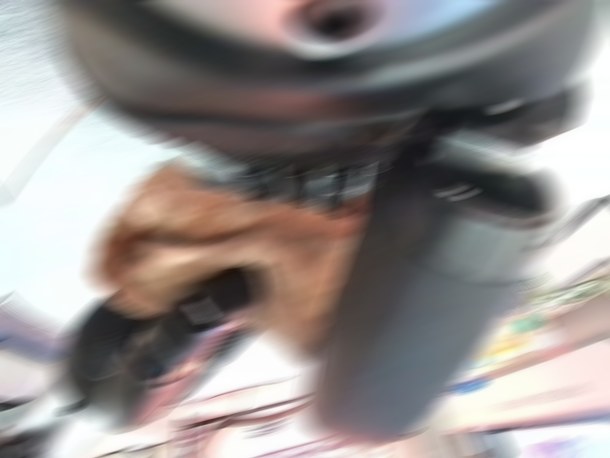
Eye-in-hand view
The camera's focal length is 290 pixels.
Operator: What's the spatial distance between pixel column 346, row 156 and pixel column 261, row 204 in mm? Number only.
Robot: 58
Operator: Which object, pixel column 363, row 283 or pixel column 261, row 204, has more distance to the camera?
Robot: pixel column 261, row 204
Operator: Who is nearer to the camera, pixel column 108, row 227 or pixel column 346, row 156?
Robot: pixel column 346, row 156
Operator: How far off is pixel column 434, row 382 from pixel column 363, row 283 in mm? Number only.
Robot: 33
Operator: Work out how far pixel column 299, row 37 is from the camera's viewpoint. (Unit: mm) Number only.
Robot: 45
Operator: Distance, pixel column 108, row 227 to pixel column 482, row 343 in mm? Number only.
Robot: 150
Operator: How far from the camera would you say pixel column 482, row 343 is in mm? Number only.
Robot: 71
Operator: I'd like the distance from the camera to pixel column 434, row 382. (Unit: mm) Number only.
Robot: 76
